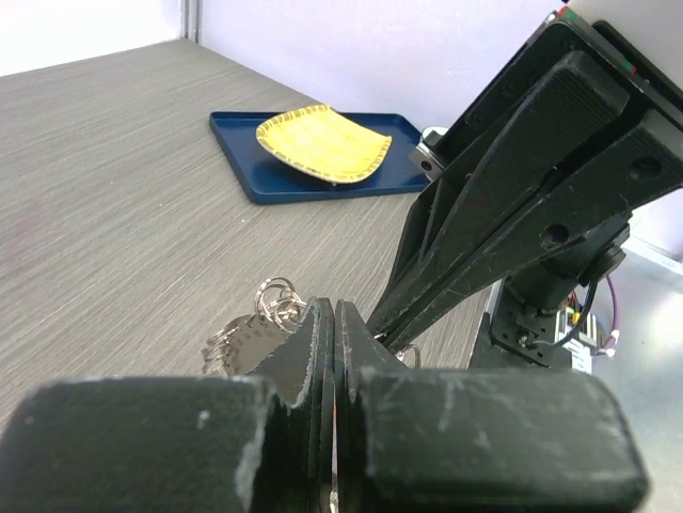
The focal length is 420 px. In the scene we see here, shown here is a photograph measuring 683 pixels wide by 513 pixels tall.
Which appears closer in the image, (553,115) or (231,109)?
(553,115)

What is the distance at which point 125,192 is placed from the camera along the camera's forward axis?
0.460m

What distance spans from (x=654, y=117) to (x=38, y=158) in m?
0.552

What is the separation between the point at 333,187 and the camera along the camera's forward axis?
56.4 cm

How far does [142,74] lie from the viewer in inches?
26.13

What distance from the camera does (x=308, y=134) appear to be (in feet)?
2.068

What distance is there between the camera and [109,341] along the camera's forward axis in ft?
1.092

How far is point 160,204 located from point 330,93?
0.466 m

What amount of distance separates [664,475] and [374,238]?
36.6cm

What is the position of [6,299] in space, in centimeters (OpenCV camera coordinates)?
(-27.1, 3.3, 33.5)

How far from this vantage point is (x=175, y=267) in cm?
40.4

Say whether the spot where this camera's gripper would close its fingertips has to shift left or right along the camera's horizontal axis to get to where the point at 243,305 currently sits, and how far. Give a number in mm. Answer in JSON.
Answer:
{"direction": "left", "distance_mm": 89}

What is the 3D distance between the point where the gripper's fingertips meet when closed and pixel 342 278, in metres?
0.305

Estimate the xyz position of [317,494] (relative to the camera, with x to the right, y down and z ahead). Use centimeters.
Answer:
(-0.4, 4.2, 7.4)

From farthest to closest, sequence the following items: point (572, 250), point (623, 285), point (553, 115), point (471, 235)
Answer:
point (623, 285) → point (572, 250) → point (471, 235) → point (553, 115)

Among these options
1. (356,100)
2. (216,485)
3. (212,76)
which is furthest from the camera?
(356,100)

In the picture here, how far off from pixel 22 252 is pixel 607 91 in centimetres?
44.2

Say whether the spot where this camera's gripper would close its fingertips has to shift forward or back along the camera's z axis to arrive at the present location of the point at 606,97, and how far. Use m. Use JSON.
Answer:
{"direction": "back", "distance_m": 0.033}

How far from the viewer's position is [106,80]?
2.033ft

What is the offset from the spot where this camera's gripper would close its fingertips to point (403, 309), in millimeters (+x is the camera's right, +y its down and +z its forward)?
(27, 1, 12)

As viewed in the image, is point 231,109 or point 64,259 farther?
point 231,109

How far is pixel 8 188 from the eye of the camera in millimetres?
419

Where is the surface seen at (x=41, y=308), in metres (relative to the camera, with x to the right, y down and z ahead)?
(-0.246, 0.040, 0.338)

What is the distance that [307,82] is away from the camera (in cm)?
81.4

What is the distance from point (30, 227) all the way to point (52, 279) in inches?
2.86

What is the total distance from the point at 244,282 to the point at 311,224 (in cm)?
12.6

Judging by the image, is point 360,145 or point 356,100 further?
point 356,100
